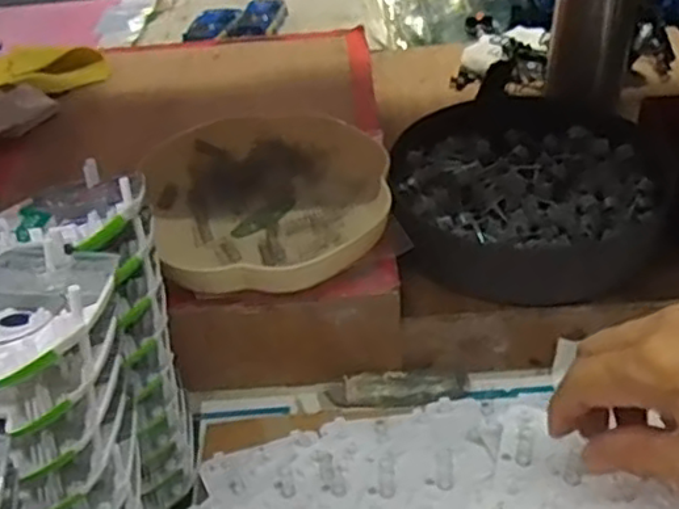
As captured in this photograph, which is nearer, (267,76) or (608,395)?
(608,395)

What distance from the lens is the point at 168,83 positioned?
0.803 metres

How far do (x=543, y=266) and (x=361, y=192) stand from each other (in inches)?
5.91

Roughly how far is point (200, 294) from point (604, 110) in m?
0.388

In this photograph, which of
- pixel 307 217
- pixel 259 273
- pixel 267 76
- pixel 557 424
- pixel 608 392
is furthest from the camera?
pixel 267 76

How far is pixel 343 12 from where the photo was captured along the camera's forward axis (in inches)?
44.74

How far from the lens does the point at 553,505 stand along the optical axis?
0.408m

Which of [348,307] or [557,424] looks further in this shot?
[348,307]

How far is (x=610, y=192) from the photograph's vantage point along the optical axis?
62.3 centimetres

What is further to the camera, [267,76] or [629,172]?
[267,76]

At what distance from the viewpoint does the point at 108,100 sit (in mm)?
774

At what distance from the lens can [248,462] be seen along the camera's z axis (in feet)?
1.694

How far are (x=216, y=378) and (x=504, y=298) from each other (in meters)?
0.222

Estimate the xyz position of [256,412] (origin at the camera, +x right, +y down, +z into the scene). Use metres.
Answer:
(-0.062, 0.119, 0.585)

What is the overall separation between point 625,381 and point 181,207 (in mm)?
394

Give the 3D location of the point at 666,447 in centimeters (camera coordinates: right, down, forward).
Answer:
(14.0, 8.3, 34.0)

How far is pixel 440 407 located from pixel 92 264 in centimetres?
27.8

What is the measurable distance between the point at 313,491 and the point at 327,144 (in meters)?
0.292

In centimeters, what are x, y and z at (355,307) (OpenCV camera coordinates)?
(1.1, 3.8, 55.3)

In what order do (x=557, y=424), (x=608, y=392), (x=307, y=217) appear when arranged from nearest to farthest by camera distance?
(x=608, y=392), (x=557, y=424), (x=307, y=217)

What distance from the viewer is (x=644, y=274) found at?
57.7 centimetres

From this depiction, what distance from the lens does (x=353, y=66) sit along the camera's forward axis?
798 millimetres

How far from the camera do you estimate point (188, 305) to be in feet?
1.767
